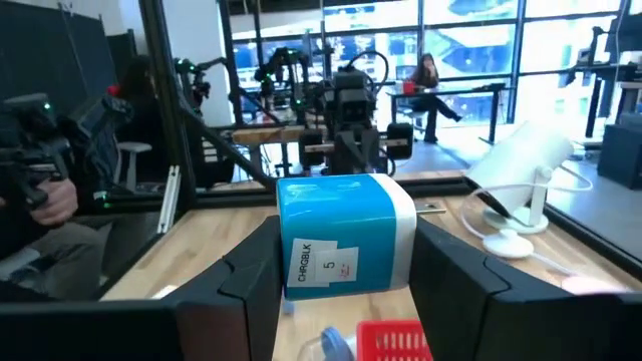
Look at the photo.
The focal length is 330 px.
Along the viewing direction, how far away is the spot at (609,174), in m? Format: JSON
=> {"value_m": 2.83}
Check whether the spot at (106,38) lies at a greater depth than the spot at (397,75). Format: JSON
=> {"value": false}
How far away from the viewer does the spot at (602,37) sit, in m? Format: JSON
=> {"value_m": 3.10}
how far apart the spot at (397,75) and the spot at (609,174)
(Unit: m) Format: JSON
=> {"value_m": 2.36}
Which of the spot at (563,69) and the spot at (35,332) is at the front, depth-wise? Format: JSON
=> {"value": "spot at (35,332)"}
